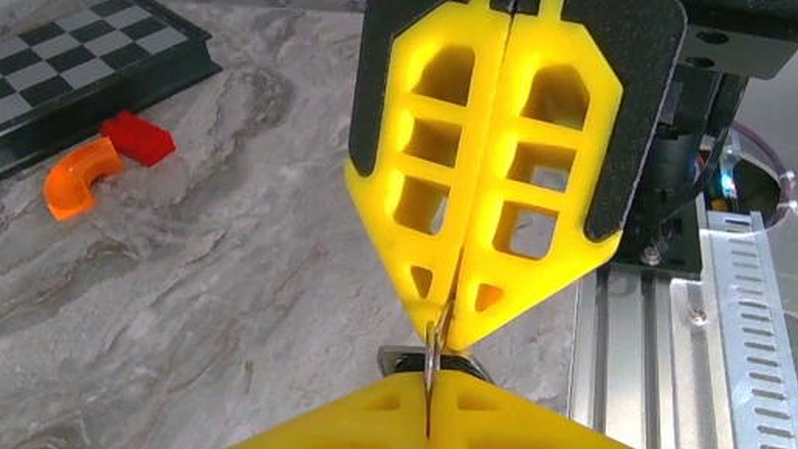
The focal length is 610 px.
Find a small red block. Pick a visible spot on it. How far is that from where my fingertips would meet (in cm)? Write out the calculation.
Where the fingertips would meet: pixel (425, 410), depth ≈ 9.3 cm
Small red block: pixel (141, 141), depth ≈ 53.4 cm
Ahead = object depth - fingertip depth = 53.4 - 9.3 = 44.1 cm
Right of the fingertips ≈ -24.4 cm
Down from the fingertips ≈ -7.1 cm
Total distance = √(ahead² + right² + down²) = √(44.1² + (-24.4)² + (-7.1)²) = 50.9 cm
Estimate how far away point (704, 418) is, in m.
0.344
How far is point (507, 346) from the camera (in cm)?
38.5
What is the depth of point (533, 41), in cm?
9.8
